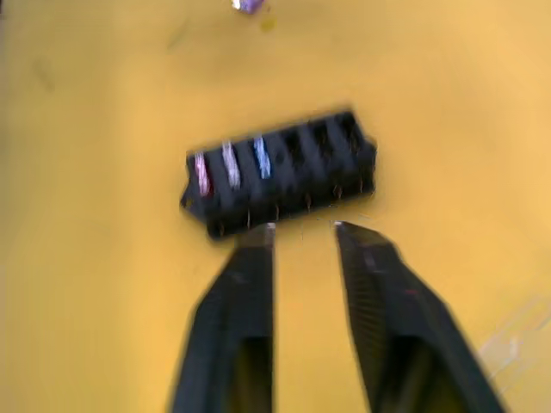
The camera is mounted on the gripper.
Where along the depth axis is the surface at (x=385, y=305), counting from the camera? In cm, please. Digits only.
6
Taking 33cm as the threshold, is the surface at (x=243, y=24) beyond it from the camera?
No.
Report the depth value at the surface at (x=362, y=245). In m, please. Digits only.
0.08
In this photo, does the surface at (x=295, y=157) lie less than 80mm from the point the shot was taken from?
No.
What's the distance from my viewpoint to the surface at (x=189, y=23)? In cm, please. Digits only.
24
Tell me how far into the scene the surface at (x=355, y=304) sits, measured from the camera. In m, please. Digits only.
0.08
